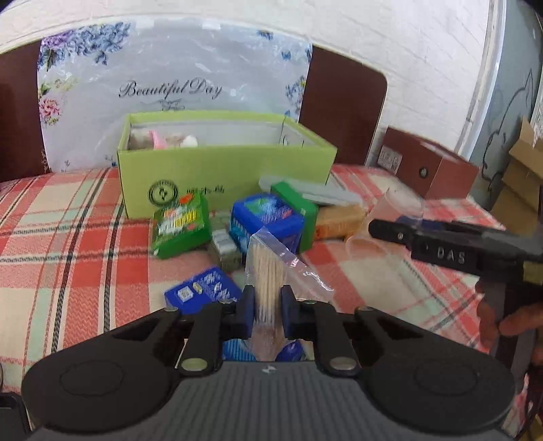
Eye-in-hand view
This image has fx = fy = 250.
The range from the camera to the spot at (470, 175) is fifty-two centimetres.
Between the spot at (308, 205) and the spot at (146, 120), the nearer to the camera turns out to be the spot at (308, 205).
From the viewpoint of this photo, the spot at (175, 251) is twenty-four centimetres away.
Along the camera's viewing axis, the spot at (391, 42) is forty-one centimetres out.
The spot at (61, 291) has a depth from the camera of seventeen centimetres.
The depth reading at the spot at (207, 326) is eight centimetres.
